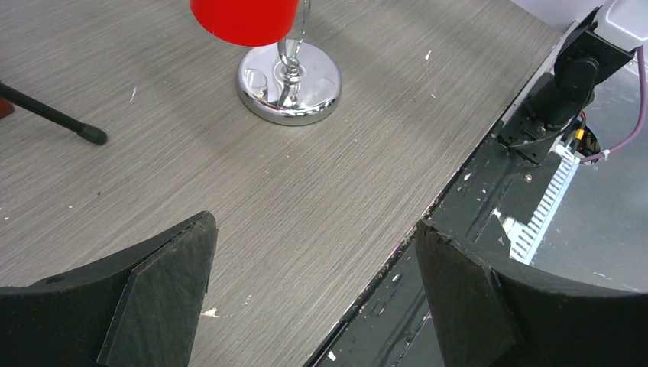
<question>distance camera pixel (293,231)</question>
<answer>approximately 37.4 cm</answer>
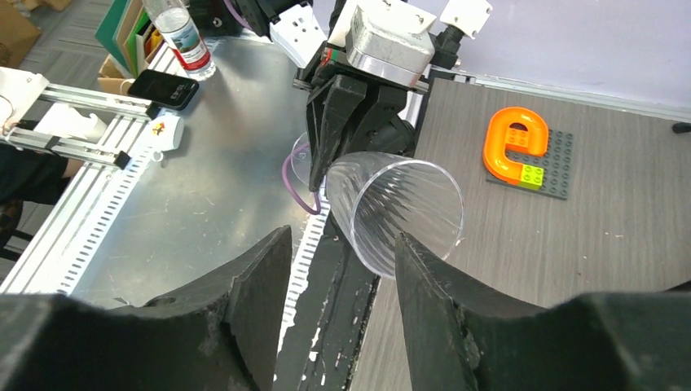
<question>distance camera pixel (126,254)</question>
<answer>approximately 58.6 cm</answer>
